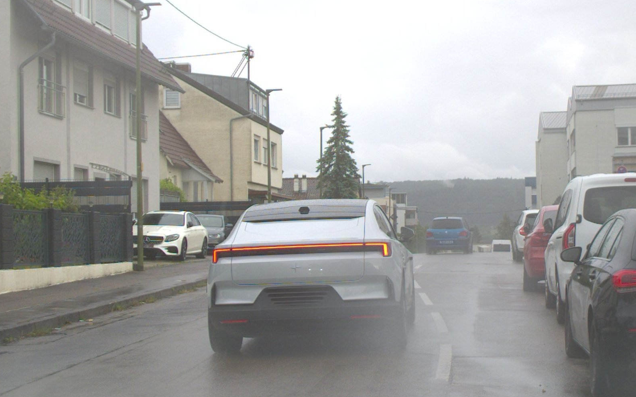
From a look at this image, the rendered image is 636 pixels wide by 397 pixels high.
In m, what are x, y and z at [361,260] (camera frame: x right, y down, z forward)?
(0.40, 0.57, 12.65)

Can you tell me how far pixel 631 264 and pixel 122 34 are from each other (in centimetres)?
3571

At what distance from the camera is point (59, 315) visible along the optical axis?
19.2 m

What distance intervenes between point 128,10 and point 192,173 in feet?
64.9

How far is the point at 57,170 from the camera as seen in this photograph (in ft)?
123

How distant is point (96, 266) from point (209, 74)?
43609mm

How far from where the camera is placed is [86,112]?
39.5 metres

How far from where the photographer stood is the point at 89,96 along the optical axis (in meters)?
40.5

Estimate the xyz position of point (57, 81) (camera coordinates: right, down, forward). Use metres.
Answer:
(-6.97, -3.13, 36.91)

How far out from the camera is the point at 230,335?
1265cm

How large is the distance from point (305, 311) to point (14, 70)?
23.4 meters

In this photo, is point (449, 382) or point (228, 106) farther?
point (228, 106)

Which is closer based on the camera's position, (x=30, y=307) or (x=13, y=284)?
(x=30, y=307)

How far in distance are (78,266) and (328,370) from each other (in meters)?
15.1

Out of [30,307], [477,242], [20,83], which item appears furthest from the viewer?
[477,242]

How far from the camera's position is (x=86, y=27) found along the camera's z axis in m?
37.9

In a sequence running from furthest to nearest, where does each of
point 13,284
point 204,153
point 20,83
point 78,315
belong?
1. point 204,153
2. point 20,83
3. point 13,284
4. point 78,315

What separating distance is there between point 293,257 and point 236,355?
40.8 inches

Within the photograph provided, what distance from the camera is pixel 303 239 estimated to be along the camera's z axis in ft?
42.0

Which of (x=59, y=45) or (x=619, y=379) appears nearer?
(x=619, y=379)

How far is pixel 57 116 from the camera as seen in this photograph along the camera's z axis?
37.1m

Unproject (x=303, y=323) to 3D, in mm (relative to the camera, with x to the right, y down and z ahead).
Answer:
(-134, 1143, 12610)

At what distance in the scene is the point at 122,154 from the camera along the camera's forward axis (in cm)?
4324
